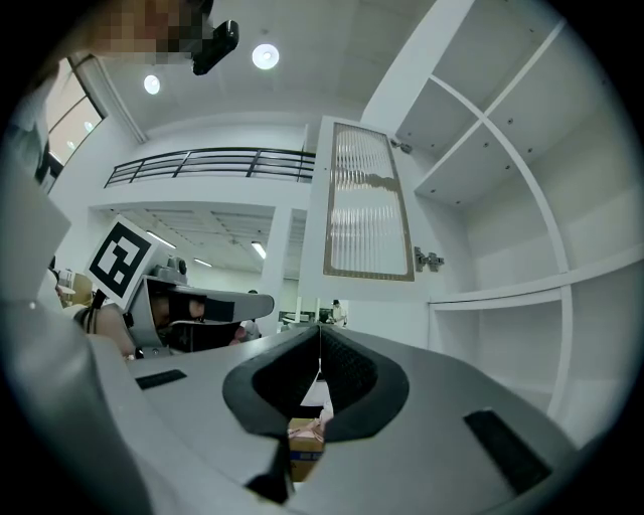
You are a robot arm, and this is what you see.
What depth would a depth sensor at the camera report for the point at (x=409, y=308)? 33.3 centimeters.
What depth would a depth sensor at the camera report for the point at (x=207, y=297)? 11.3 centimeters.
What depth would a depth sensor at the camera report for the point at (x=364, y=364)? 6.4 centimeters.
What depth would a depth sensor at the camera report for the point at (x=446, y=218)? 39.2 centimeters.
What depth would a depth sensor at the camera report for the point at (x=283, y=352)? 7.0 centimeters.
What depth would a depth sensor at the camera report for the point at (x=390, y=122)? 92.7 centimeters.
